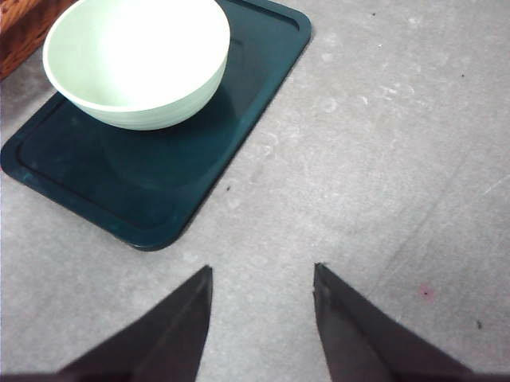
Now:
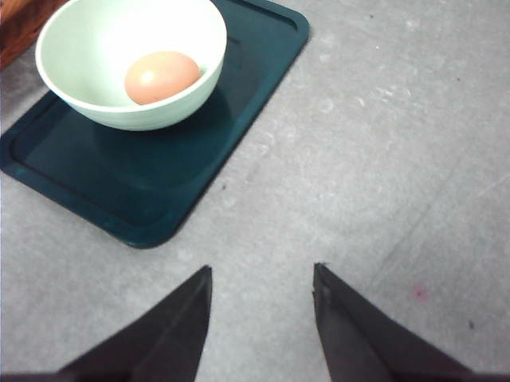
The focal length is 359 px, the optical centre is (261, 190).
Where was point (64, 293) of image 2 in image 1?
[72, 296]
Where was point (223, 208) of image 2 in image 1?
[228, 209]
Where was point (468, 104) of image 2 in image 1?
[474, 101]
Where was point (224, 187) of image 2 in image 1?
[228, 188]
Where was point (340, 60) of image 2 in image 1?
[343, 58]
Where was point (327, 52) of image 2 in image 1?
[329, 51]
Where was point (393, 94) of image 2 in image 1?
[396, 92]
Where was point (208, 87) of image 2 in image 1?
[211, 86]
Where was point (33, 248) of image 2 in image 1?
[41, 252]
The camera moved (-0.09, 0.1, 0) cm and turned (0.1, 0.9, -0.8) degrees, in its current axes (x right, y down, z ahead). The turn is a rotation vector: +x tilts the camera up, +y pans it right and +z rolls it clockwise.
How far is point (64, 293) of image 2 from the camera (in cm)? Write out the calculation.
Same point in image 1: (72, 296)
Lens distortion: small
Without the rotation = (72, 296) rotated by (-0.1, -0.9, 0.8) degrees = (63, 295)
Disparity in y = 295 − 293 = 2 px, too small to triangulate
Depth ≈ 24.1 cm
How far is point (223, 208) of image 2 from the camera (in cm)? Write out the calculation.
Same point in image 1: (228, 209)
Lens distortion: small
Without the rotation = (228, 209) rotated by (-0.1, -0.9, 0.8) degrees = (222, 209)
Disparity in x = 222 − 223 = -1 px, too small to triangulate
Depth ≈ 27.0 cm
